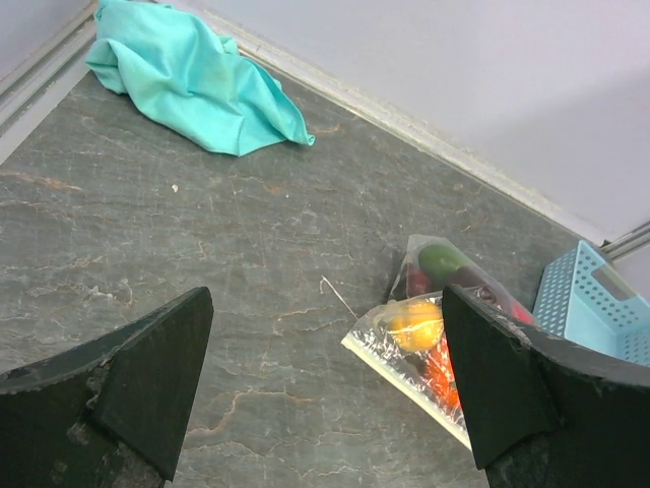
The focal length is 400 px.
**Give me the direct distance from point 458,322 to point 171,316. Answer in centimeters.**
9.0

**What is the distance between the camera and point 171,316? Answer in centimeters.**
11.4

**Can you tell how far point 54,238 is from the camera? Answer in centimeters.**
36.1

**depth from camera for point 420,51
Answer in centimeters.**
68.0

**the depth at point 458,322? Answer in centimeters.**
13.1

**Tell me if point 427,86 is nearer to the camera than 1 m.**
Yes

